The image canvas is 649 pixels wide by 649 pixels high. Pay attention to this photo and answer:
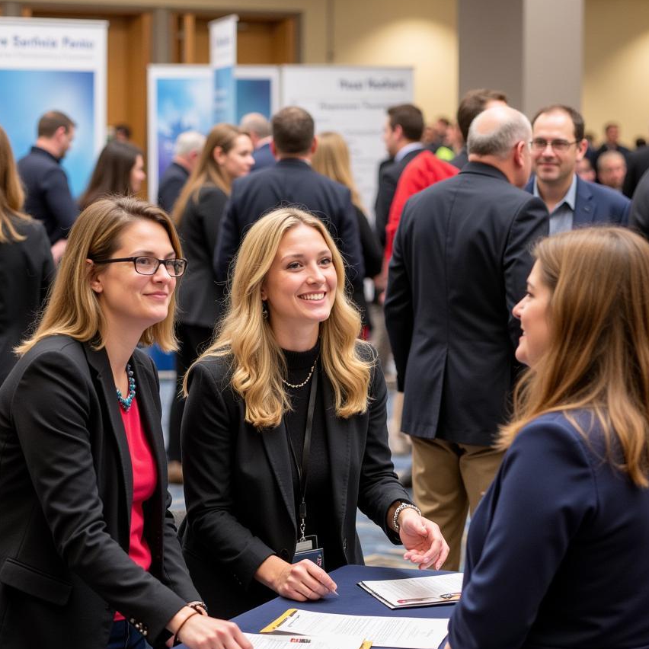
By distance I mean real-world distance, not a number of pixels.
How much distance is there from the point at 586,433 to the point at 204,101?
808 cm

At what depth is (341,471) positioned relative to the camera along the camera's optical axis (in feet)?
8.12

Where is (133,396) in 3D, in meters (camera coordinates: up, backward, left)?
(-0.14, -2.19, 0.37)

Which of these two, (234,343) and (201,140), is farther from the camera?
(201,140)

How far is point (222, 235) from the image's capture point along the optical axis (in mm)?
5037

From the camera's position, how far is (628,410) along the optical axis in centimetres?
152

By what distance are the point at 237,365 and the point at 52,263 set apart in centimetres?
163

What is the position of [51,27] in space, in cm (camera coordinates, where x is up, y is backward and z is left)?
(201, -761, 185)

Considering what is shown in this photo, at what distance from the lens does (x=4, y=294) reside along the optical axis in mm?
3738

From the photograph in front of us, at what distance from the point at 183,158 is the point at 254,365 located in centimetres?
441

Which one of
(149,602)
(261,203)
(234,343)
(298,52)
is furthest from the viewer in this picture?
(298,52)

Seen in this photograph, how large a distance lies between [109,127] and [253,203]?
29.3ft

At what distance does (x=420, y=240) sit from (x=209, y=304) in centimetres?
185

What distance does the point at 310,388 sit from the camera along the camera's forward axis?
253 centimetres

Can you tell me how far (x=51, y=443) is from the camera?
6.28ft

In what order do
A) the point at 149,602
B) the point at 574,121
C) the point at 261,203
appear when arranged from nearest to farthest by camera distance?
the point at 149,602 → the point at 574,121 → the point at 261,203

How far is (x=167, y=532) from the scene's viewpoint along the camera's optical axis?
222 centimetres

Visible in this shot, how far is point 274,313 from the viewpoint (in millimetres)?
2576

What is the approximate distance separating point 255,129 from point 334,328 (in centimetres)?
499

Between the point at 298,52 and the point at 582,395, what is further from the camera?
the point at 298,52

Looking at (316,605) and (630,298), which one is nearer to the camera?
(630,298)

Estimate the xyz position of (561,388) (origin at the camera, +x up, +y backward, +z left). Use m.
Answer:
(-0.09, -1.55, -0.33)

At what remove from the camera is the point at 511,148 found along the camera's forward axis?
3516 mm
